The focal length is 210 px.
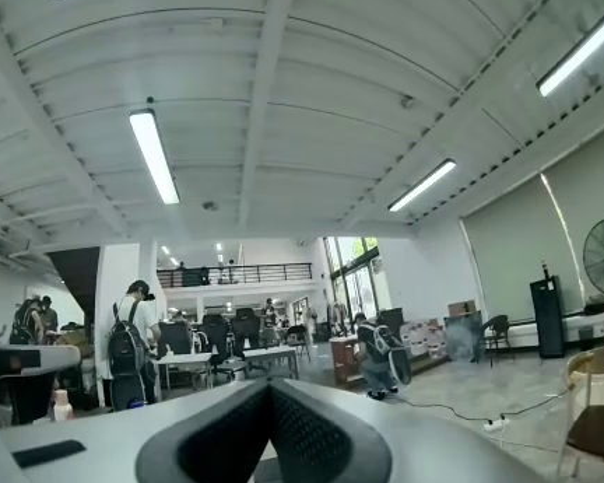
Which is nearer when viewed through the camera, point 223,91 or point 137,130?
point 137,130

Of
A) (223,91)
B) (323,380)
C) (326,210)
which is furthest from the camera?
(326,210)

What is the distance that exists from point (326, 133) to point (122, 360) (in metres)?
3.036

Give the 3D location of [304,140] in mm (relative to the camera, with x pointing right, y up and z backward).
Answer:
(43, 1152, -2392)

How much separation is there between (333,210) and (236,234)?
183.7cm

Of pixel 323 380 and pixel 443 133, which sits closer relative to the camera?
pixel 443 133

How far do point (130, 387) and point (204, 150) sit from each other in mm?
2518

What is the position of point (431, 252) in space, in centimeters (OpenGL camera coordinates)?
(298.2, -17.5, -463.9)

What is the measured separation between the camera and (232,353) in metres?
3.304

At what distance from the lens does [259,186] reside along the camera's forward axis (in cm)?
302.2

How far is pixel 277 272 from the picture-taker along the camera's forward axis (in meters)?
6.714

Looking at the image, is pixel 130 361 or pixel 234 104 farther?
pixel 234 104

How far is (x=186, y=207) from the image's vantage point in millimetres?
3110

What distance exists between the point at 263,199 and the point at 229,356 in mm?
2790

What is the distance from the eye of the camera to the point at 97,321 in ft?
7.822

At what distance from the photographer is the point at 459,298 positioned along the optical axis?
3.976 meters

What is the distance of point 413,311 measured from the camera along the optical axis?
492.5 cm

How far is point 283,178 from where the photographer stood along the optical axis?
9.683 ft

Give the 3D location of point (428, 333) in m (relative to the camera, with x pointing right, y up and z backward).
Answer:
(2.751, -1.835, -3.978)

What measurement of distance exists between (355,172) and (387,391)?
318.5cm

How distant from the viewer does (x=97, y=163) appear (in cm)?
179.0

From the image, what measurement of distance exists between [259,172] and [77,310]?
5.734 m

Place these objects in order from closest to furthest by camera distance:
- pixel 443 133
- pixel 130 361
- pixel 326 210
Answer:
1. pixel 130 361
2. pixel 443 133
3. pixel 326 210
